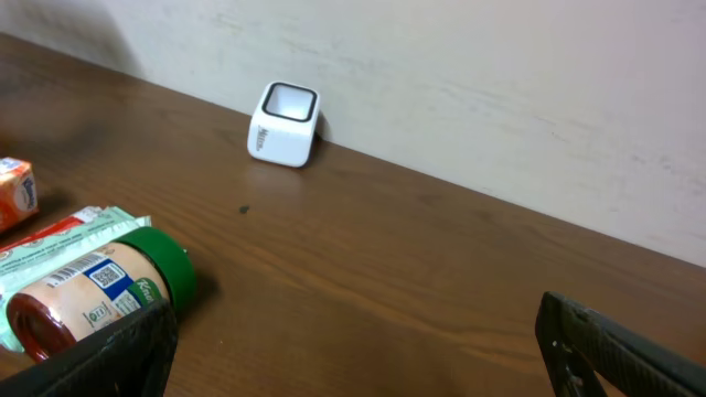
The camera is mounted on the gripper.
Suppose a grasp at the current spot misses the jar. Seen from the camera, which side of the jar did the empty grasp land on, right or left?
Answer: right
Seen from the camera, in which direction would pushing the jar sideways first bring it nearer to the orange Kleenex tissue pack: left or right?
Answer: left
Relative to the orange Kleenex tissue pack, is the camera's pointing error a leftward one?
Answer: no
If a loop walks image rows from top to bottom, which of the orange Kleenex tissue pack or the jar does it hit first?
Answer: the orange Kleenex tissue pack
